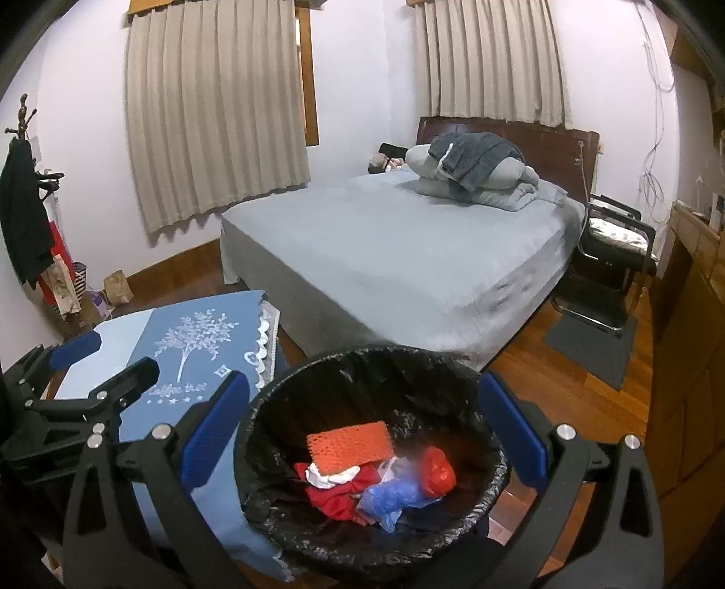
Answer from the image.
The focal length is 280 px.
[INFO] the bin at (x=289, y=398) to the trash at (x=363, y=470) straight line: 16 centimeters
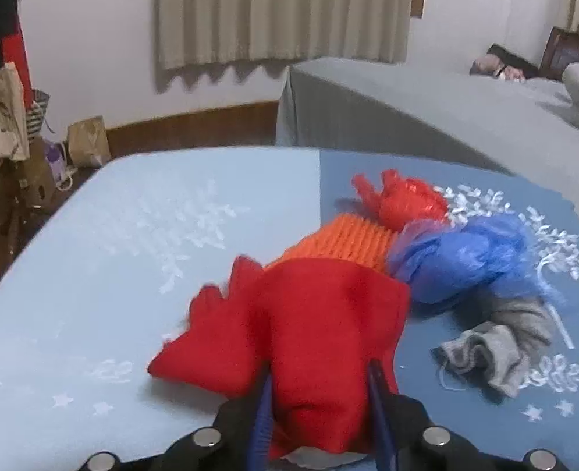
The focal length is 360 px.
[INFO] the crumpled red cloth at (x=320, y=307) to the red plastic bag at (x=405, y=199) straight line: 17 centimeters
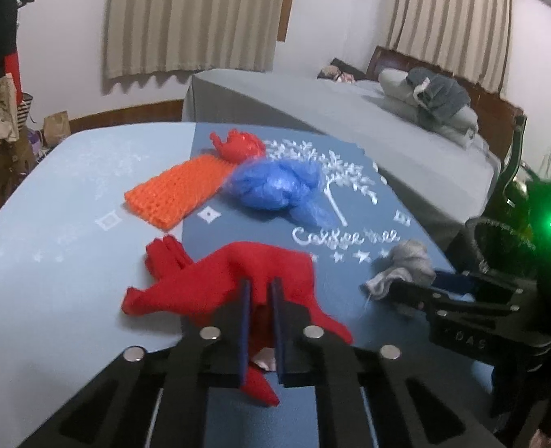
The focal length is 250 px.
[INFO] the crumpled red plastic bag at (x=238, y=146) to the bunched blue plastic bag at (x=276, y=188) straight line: 10 centimeters
